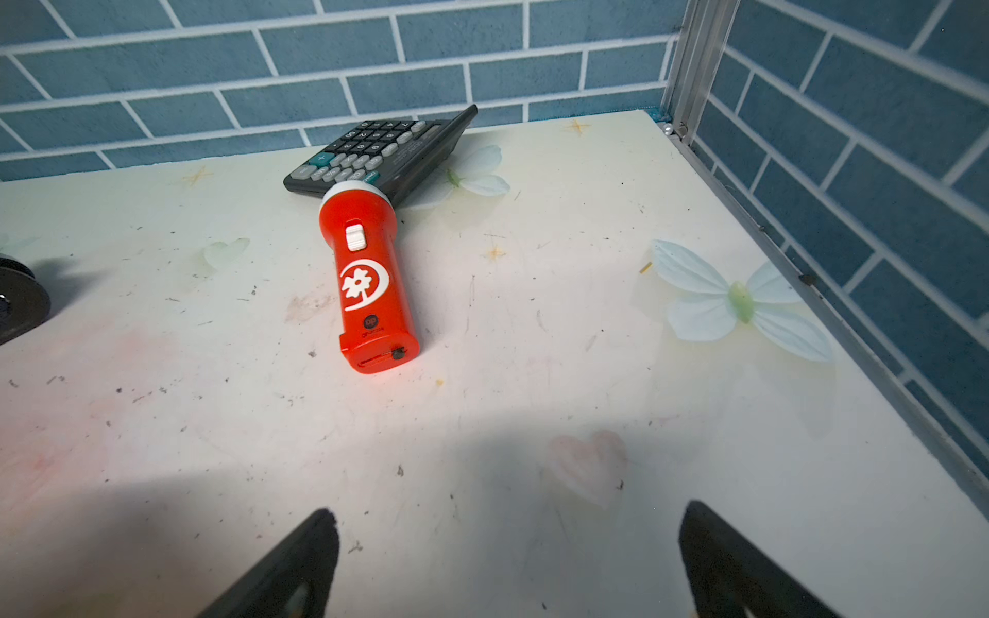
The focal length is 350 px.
how far forward along the gripper's pointing direction is the red flashlight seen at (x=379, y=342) relative to the finger tips
(in inches)
Answer:
3.5in
sideways move needed to align with the red flashlight (inches)?
Answer:
Left by 2.4in
